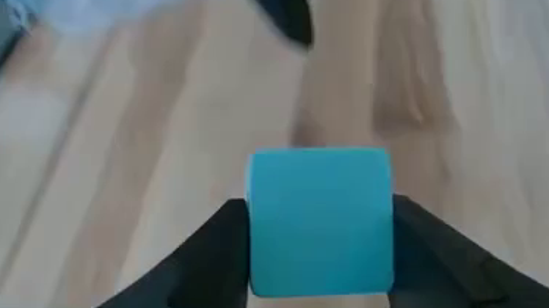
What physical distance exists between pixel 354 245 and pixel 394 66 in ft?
0.57

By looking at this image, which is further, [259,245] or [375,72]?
[375,72]

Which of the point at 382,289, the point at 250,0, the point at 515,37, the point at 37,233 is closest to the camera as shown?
the point at 382,289

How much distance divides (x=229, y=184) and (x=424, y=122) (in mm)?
103

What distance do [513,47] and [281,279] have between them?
0.19m

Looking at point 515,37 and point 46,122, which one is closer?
point 515,37

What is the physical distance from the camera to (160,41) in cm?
36.1

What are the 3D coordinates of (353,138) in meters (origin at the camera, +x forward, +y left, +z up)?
(0.235, -0.038, 0.008)

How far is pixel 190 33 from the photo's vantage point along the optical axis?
350mm

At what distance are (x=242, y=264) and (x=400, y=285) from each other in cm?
3.1

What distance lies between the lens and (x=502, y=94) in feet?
0.70

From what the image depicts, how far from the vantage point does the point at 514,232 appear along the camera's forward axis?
18.1 centimetres

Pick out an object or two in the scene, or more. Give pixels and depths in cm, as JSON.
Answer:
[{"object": "little cyan cube", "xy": [317, 222], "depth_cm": 9.7}]

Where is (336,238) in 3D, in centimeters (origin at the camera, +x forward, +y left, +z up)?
(9.6, -1.2, -1.7)

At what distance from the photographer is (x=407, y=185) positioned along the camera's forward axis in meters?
0.21

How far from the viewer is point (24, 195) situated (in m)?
0.32

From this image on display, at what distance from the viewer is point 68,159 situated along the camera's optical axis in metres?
0.33

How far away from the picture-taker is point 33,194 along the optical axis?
0.32 meters
